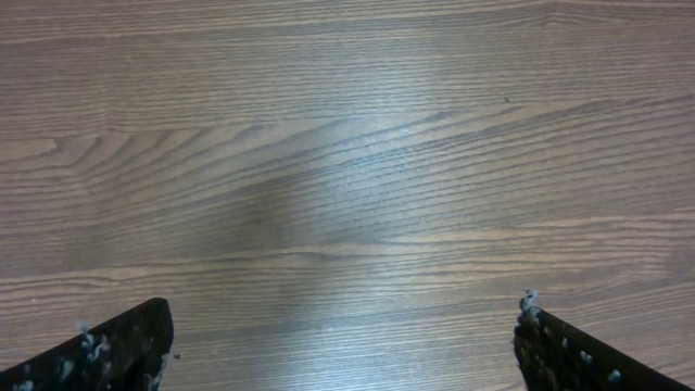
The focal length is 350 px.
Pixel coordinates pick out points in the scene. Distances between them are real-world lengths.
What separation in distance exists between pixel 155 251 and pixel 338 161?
7.57 inches

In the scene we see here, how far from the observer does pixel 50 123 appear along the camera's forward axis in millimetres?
320

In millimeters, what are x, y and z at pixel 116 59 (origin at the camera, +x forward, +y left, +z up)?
(322, 215, 126)

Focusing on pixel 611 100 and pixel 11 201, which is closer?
pixel 11 201

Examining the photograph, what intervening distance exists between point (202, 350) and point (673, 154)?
521mm

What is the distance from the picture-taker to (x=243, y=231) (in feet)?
1.105

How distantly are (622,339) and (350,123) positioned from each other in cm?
36.7

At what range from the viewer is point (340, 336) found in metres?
0.348

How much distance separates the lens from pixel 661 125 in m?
0.366

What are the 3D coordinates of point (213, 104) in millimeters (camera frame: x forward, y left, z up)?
(331, 128, 86)

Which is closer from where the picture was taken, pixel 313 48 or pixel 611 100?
pixel 313 48

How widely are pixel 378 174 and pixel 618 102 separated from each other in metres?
0.262

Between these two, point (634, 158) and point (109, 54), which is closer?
point (109, 54)

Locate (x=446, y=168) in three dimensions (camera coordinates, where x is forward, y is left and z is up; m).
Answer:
(0.350, -0.097, 0.027)

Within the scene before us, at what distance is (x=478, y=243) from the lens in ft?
1.166

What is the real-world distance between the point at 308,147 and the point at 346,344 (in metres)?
0.198

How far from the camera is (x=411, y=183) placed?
1.141 ft

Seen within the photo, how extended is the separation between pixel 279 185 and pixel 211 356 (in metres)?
0.178

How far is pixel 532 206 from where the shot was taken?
35.8cm

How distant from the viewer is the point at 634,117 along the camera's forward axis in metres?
0.364

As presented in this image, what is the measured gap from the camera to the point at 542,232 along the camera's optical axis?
36.0cm
